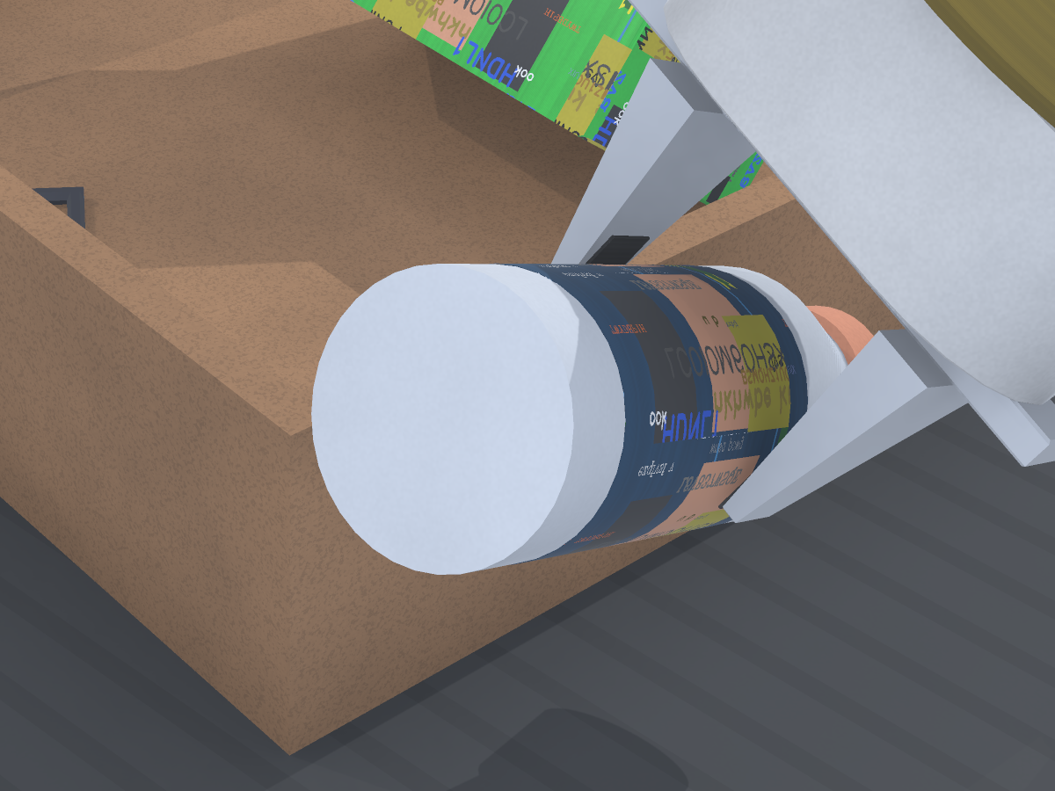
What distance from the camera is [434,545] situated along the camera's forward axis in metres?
0.355

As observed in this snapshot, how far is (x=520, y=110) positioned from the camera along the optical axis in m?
0.655

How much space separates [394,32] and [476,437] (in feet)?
1.157

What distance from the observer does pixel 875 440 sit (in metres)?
0.389

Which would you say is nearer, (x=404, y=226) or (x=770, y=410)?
(x=770, y=410)

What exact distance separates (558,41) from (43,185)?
13.7cm

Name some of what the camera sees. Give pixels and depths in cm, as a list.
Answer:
- bottle (560, 403): 34.4 cm

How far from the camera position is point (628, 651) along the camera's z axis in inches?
19.30

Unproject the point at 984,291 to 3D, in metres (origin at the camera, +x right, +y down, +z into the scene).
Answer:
(0.066, -0.015, 0.357)

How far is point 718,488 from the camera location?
0.391m

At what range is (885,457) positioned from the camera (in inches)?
21.53

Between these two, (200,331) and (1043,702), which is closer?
(200,331)

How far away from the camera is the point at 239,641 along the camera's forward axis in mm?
459

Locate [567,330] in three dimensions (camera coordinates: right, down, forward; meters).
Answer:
(0.006, -0.009, 0.349)

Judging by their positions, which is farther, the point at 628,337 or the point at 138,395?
the point at 138,395

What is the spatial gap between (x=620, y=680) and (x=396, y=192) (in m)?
0.179

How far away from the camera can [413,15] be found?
59.5cm

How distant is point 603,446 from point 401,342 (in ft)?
0.109
